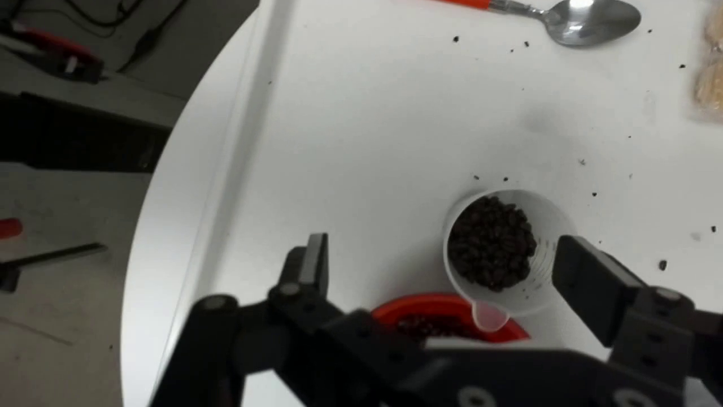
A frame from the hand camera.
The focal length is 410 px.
### Estimate how far from the lens the red-handled spoon at pixel (567, 20) is. (in centimetres) Spell it out.
Thirty-three centimetres

### depth from camera for the spot at pixel (262, 85)
(in centimetres) Spell it out.
Thirty-five centimetres

### Please compute the straight-line distance between the spot at pixel (686, 92) and the red-handled spoon at pixel (567, 20). (in centimetres) Spell it out.
Eleven centimetres

